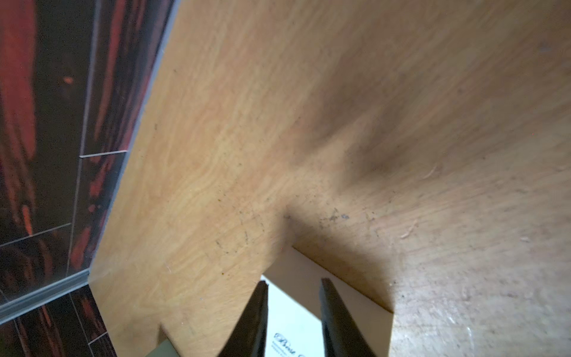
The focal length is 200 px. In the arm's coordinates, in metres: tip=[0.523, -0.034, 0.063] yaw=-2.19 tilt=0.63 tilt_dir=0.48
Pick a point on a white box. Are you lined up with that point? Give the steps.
White box: pixel (292, 277)
Where the gripper would land, going straight down: (335, 245)
Offset right in the image ≈ -0.019 m
Offset up in the image ≈ -0.016 m
Image right, in the arm's axes = (cos(yaw), sin(yaw)) = (cos(-2.19), sin(-2.19)) = (-0.580, -0.814)
Image up, in the arm's axes = (-sin(yaw), cos(yaw)) = (0.814, -0.580)
Move = offset right × image right + offset up × image up = -0.019 × (-0.580, -0.814) + (-0.016) × (0.814, -0.580) = (-0.002, 0.025) m
Target = tip + move = (0.523, -0.034) + (-0.002, 0.025) = (0.521, -0.009) m
Distance to move = √((-0.002)² + 0.025²) = 0.025 m
Lined up (within 0.02 m)? 0.025 ≥ 0.02, so no
